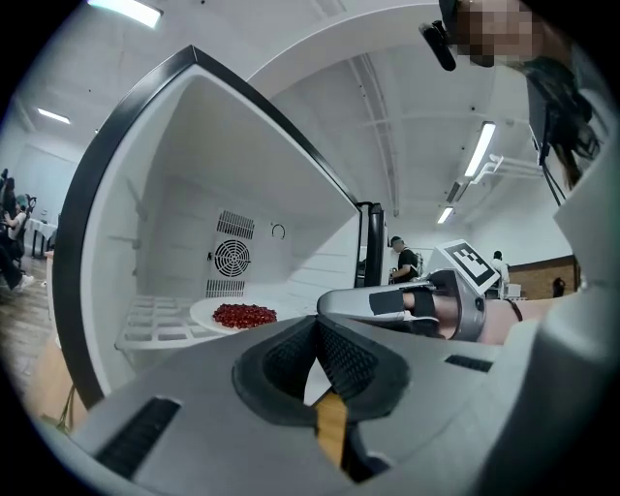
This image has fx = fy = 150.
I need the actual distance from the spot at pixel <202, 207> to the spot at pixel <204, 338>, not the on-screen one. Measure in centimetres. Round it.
~23 centimetres.

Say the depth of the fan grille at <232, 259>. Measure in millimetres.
~291 millimetres.

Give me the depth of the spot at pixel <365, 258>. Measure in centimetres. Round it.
~33 centimetres.

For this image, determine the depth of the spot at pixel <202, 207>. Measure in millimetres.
~239 millimetres.

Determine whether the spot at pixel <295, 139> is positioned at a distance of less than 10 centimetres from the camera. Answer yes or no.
No.

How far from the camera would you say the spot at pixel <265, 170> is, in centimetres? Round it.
~20 centimetres.

